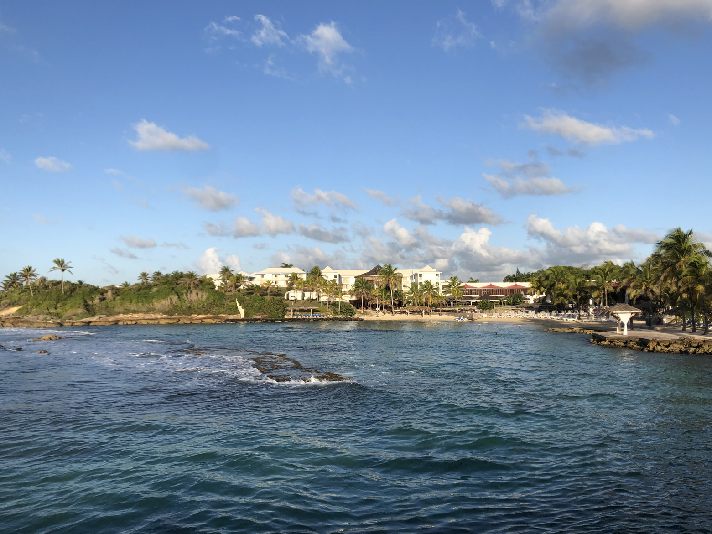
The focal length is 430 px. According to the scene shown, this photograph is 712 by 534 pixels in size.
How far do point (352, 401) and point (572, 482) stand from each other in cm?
1083

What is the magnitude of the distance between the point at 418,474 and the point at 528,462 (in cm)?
330

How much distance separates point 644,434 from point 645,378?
13.1 m

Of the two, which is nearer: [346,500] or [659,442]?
[346,500]

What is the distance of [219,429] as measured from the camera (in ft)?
50.7

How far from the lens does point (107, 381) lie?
2583 centimetres

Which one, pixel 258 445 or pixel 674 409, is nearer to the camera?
pixel 258 445

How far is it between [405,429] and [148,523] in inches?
350

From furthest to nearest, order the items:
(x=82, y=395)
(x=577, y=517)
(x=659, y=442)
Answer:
1. (x=82, y=395)
2. (x=659, y=442)
3. (x=577, y=517)

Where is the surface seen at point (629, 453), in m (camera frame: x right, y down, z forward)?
(8.13, 5.57, 12.71)

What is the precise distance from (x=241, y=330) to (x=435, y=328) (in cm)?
3242

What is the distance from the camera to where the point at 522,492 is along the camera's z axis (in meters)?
10.2

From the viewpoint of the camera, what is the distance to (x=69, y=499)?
10.2 metres

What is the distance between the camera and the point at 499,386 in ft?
76.9

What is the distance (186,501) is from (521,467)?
28.8 ft

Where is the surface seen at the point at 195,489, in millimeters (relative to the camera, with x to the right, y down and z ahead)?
(-4007, 5551, 10606)

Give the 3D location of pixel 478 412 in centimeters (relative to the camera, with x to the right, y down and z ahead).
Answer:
(513, 609, 1786)

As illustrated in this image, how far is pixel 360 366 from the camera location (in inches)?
1221

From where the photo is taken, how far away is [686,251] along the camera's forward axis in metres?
43.8

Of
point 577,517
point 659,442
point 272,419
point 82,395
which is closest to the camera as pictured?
point 577,517

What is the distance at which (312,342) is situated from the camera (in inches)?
1956

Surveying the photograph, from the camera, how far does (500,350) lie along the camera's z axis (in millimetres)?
40489

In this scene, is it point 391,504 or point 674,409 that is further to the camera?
point 674,409
